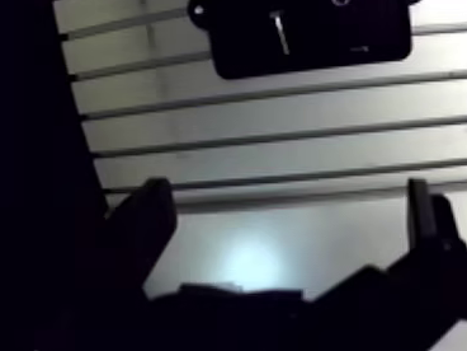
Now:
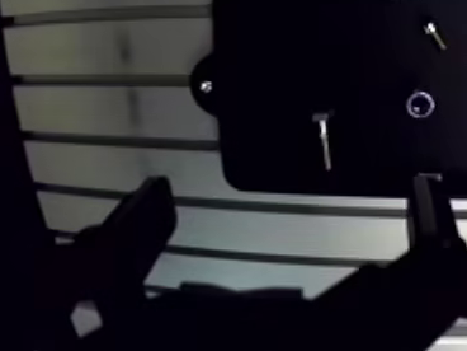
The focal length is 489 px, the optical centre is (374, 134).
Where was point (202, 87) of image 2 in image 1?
[196, 11]
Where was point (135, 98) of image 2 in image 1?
[151, 30]
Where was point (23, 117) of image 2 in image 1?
[70, 64]
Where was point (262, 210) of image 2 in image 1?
[247, 98]
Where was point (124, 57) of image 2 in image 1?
[142, 3]
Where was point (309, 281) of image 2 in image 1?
[289, 155]
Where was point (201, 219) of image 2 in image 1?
[207, 115]
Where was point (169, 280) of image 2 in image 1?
[185, 175]
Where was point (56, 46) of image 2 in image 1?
[93, 5]
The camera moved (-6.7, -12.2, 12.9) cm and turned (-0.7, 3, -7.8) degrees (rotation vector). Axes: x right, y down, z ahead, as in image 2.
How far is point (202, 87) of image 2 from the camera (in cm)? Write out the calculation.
Match in image 1: (196, 11)
Lens distortion: too large to triangulate
Estimated depth: about 31.7 cm
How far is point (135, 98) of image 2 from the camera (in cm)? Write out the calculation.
Match in image 1: (151, 30)
Lens distortion: too large to triangulate
Estimated depth: about 33.1 cm
